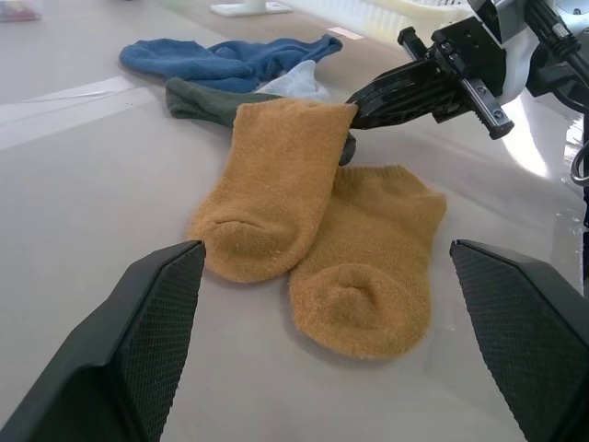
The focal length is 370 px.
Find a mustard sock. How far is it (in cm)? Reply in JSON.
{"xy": [359, 285], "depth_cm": 18.1}
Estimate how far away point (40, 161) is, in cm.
23.5
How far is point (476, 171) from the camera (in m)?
0.33
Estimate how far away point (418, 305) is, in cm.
18.4
